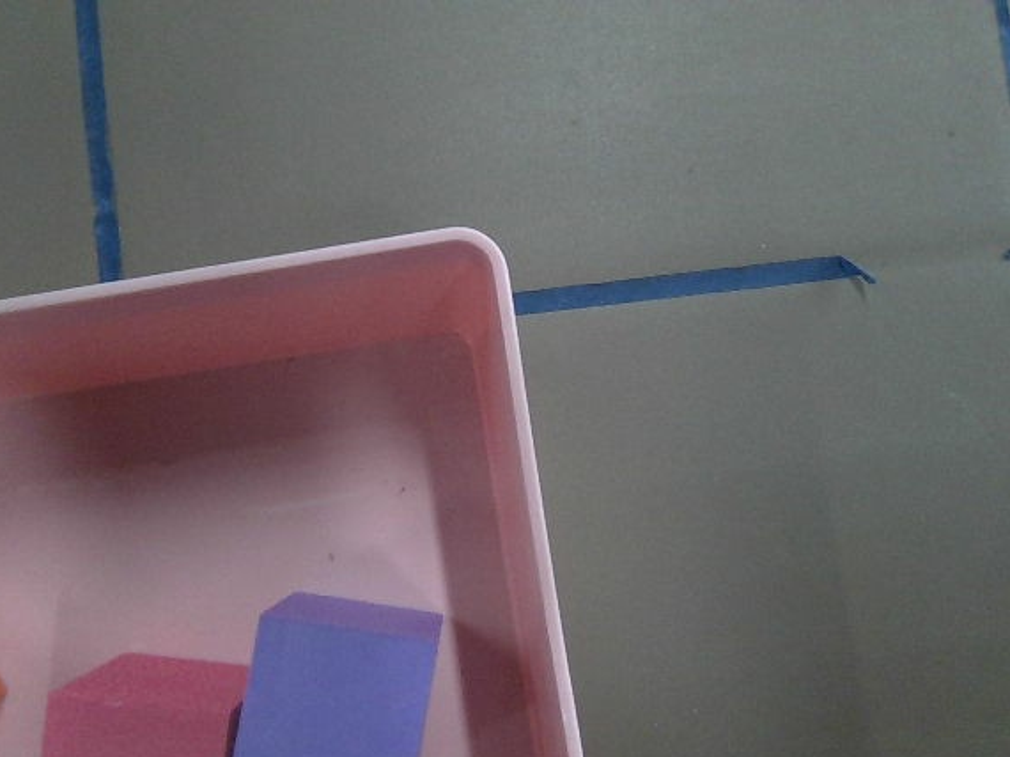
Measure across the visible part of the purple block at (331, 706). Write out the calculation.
True size ~ 5.9 cm
Opposite edges: (247, 692), (423, 722)
Size in pixels = sqrt((423 - 247)**2 + (722 - 692)**2) = 179 px
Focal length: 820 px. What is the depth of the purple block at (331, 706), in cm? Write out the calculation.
Depth = focal length * true size / size in pixels = 820 * 5.9 / 179 = 27.0 cm
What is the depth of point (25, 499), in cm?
33.8
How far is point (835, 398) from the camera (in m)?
0.346
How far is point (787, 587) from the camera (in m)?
0.340
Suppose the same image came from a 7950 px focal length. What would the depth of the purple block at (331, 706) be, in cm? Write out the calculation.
Depth = focal length * true size / size in pixels = 7950 * 5.9 / 179 = 262.0 cm
